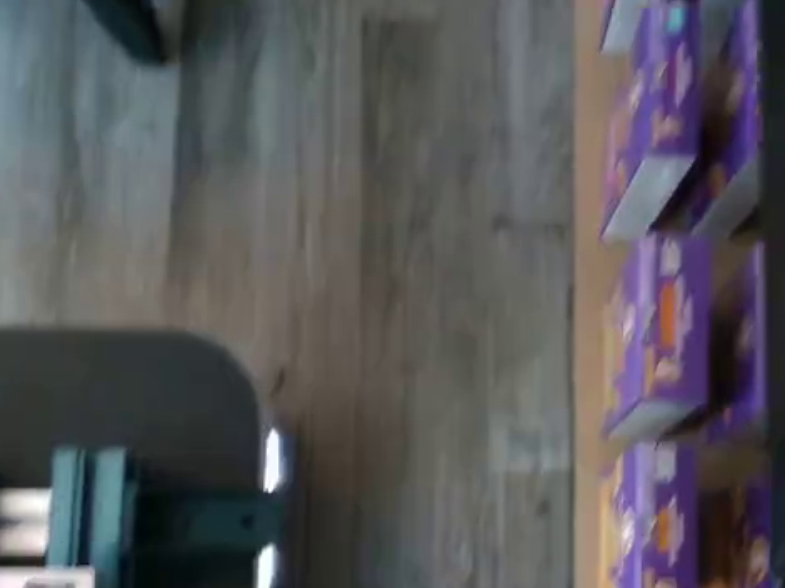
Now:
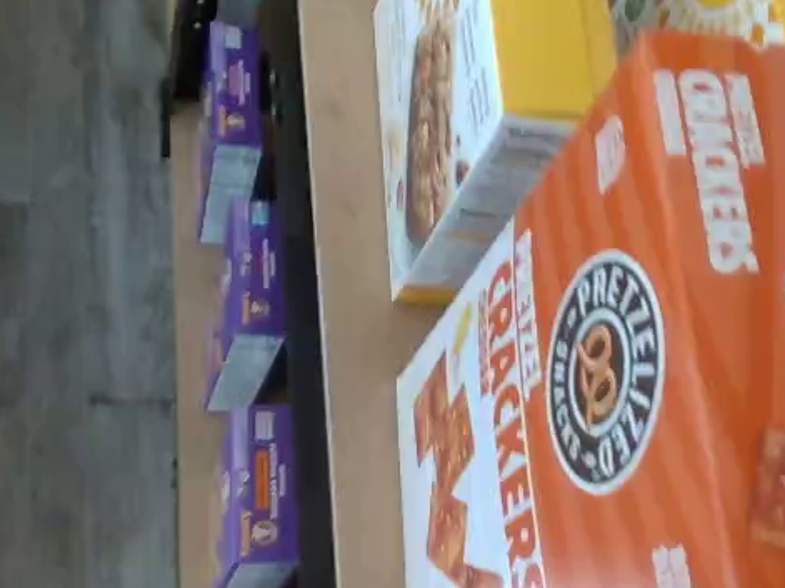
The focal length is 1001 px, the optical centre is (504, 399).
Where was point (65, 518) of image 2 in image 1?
[470, 339]
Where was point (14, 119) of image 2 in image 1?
out of view
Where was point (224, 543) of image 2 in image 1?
[625, 378]
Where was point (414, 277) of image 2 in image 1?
out of view
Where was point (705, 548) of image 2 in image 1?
out of view
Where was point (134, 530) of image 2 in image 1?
[531, 354]
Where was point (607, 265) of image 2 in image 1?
out of view
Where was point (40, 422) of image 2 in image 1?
[448, 245]
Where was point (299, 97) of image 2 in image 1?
out of view
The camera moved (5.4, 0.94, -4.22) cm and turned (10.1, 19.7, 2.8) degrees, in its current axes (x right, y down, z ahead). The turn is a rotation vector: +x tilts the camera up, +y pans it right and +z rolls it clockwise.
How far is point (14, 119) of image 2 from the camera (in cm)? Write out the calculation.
Match in image 1: out of view, so can't triangulate
Estimated depth ≈ 115.7 cm
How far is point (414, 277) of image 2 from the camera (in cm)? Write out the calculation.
Match in image 1: out of view, so can't triangulate
Estimated depth ≈ 39.5 cm
